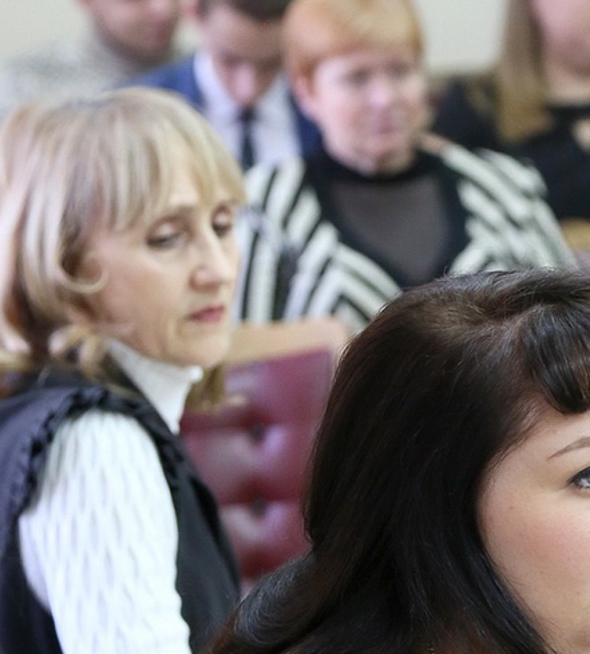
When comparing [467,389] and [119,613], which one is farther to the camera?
[119,613]

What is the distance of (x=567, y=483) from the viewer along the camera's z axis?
121 cm

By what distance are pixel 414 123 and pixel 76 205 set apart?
1615mm

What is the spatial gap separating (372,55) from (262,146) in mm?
1286

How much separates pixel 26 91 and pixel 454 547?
5.08 meters

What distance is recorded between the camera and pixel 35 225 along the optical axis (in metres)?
2.15

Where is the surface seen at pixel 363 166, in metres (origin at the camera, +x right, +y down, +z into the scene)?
(0.14, -0.32, 3.64)

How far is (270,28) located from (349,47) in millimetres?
1272

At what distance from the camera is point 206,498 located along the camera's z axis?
2.08 m

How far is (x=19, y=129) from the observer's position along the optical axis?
2.23 meters

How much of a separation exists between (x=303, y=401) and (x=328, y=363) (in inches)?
3.0

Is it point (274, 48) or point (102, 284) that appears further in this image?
point (274, 48)

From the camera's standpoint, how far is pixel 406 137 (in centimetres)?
363

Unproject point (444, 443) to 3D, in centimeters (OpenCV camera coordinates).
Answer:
(10, 8, 119)

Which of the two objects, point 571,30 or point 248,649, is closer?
point 248,649

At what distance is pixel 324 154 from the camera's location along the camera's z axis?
3693 mm

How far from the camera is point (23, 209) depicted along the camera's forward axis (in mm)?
2174

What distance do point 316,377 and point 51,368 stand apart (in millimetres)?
749

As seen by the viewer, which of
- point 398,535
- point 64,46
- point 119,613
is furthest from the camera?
point 64,46

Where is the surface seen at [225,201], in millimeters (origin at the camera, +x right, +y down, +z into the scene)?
(-84, -153, 2242)

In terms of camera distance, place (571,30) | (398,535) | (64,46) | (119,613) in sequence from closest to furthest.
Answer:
1. (398,535)
2. (119,613)
3. (571,30)
4. (64,46)

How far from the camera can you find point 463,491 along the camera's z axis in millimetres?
1191

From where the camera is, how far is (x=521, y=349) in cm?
120
